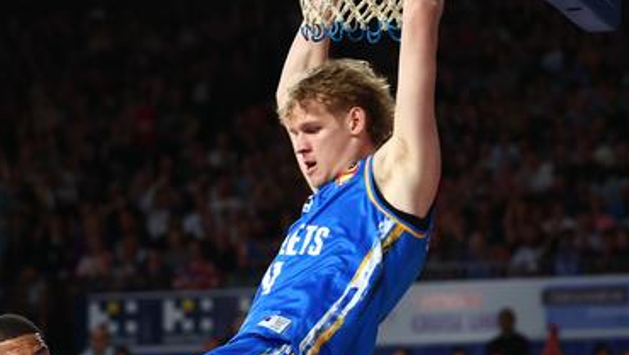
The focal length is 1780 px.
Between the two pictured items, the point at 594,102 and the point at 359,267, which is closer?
the point at 359,267

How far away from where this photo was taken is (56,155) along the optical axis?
19875 millimetres

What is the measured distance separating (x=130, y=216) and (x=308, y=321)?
41.0 ft

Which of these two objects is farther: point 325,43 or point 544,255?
point 544,255

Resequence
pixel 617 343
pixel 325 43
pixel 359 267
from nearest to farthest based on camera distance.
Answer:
1. pixel 359 267
2. pixel 325 43
3. pixel 617 343

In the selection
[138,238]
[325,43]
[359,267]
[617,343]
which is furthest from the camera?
[138,238]

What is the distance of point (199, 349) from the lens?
613 inches

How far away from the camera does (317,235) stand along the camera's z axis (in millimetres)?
5561

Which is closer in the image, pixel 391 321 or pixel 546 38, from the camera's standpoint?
pixel 391 321

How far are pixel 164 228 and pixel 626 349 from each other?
522 centimetres

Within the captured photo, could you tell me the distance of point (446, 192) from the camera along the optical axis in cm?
1677

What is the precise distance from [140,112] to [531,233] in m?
6.11

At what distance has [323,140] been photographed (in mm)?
5677

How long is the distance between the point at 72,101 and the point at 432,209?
16226 millimetres

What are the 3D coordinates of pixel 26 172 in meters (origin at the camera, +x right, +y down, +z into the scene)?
(-3.15, -0.06, 19.40)

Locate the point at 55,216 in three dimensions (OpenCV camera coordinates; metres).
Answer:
(-2.66, 0.40, 18.22)

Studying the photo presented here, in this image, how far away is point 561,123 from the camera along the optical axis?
57.7 ft

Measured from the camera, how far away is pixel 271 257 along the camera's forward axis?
16606 mm

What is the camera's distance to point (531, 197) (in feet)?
54.0

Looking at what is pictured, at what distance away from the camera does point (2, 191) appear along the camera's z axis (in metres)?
19.0

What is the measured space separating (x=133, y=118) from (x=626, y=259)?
7.23 m

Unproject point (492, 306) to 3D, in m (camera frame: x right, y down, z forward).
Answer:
(1.50, 1.09, 15.06)

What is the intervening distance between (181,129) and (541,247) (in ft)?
18.9
